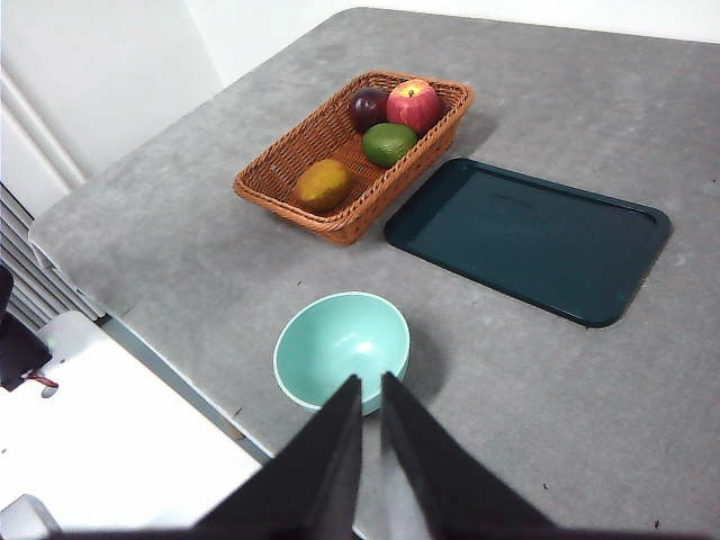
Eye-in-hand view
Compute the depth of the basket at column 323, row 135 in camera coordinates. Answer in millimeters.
~697 mm.
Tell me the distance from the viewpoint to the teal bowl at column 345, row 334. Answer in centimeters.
~48.5 cm.
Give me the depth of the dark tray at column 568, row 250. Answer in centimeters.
~51.4 cm.
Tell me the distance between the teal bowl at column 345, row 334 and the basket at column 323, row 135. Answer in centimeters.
~32.7 cm.
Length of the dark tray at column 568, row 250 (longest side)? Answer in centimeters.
~26.8 cm.
